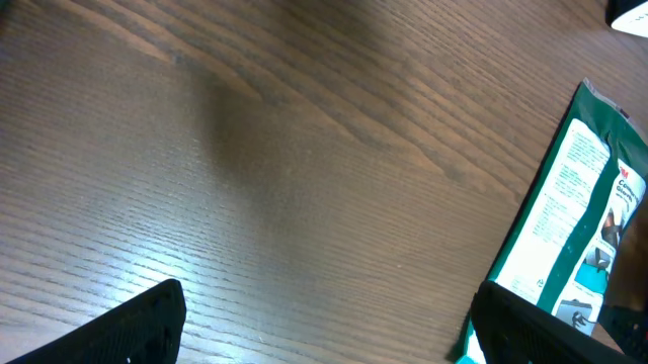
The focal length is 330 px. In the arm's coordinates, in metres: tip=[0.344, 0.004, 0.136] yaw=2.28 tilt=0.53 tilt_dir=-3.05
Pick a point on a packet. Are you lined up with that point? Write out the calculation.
Packet: pixel (577, 223)
Spot straight below the gripper: (260, 222)
Gap right in the image ~ 0.302 m
Gap up in the image ~ -0.011 m
Image right, in the arm's axes = (cos(yaw), sin(yaw)) = (cos(2.28), sin(2.28)) = (-0.651, 0.759)
Image up, in the arm's axes = (-sin(yaw), cos(yaw)) = (-0.759, -0.651)
Move = gap right * image right + gap up * image up = 0.302 * (-0.651, 0.759) + (-0.011) * (-0.759, -0.651) = (-0.188, 0.236) m
New position = tip + move = (0.344, 0.004) + (-0.188, 0.236) = (0.156, 0.240) m
Length of the move = sqrt((-0.188)**2 + 0.236**2) = 0.302 m
Lined up (within 0.02 m)? 0.302 >= 0.02, so no
